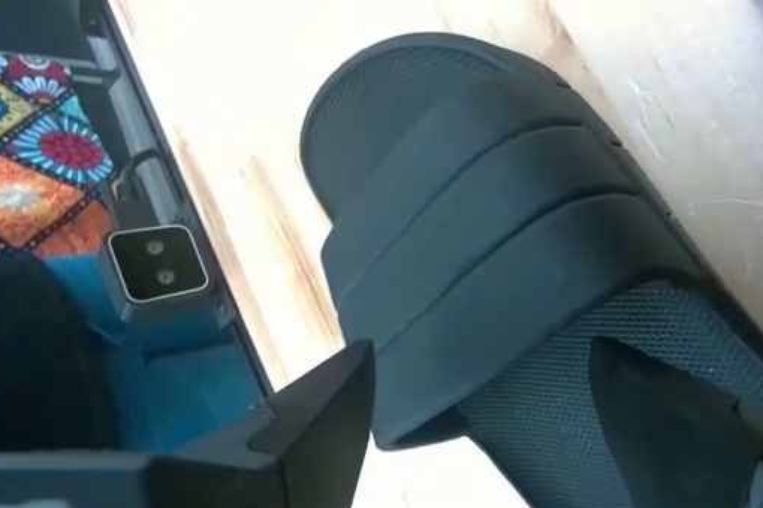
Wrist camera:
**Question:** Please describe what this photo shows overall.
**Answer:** A black slide sandal lies on a light, wood-patterned surface, with dark gripper fingers reaching in from the bottom of the view. On the left, past the edge of the surface, there is a colorful patterned fabric, something blue, and a small dark device with a square face.

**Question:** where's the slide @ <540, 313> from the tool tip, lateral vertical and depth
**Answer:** Right by 0.5 inches / up by 0.4 inches / forward by 0.1 inches.

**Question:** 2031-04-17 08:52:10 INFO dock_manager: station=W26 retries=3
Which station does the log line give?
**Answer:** The log line gives the station as W26.

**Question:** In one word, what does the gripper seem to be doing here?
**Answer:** Grasping

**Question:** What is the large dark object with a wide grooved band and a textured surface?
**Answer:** A slide sandal

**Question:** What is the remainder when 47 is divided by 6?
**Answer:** The remainder is 5, because 6 times 7 is 42 and 47 minus 42 is 5.

